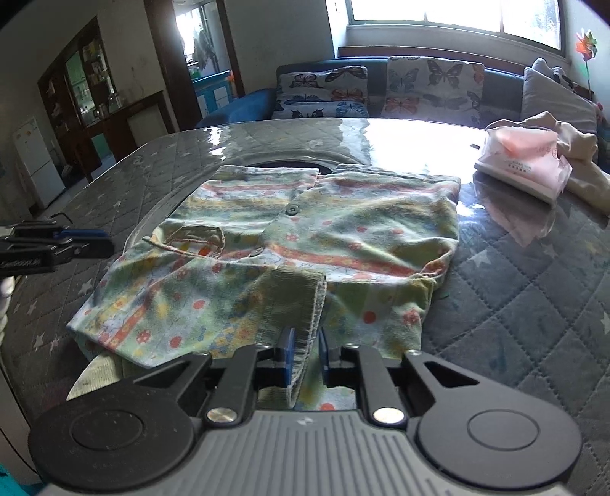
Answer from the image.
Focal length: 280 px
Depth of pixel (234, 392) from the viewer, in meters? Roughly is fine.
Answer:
The depth is 0.07 m.
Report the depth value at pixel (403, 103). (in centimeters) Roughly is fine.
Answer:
Roughly 145 cm from the viewpoint.
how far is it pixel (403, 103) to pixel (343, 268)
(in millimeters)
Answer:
The distance is about 1672 mm.
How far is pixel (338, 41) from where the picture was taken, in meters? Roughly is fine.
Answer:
Around 1.66 m.
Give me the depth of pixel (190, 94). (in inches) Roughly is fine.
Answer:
That's 94 in.
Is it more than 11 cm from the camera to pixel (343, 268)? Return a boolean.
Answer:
True
